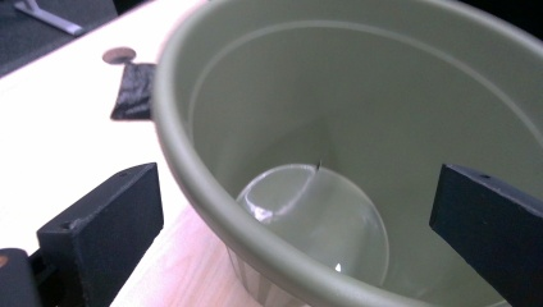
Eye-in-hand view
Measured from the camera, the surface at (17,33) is 152 centimeters away.
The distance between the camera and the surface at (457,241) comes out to 8 centimeters.
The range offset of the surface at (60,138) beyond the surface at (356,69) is 10 centimeters.
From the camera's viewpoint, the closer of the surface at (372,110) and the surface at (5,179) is the surface at (372,110).
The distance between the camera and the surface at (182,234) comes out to 27 centimeters.
